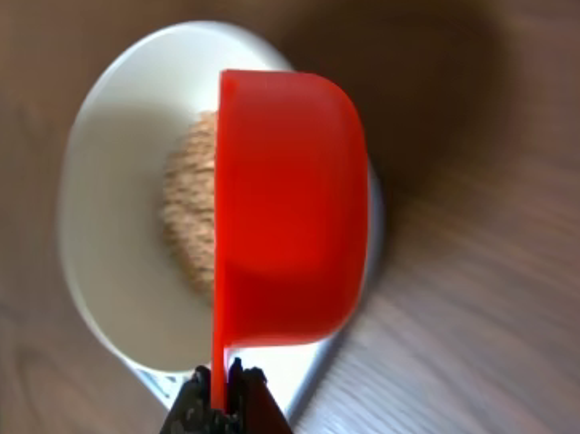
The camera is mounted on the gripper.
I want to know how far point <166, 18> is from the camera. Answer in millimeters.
Roughly 394 mm
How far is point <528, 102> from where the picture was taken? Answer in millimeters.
Roughly 264 mm
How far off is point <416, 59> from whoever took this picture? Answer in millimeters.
Roughly 293 mm
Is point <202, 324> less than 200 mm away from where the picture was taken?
Nope
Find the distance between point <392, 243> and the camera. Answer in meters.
Roughly 0.293 m
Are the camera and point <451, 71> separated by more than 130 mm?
Yep
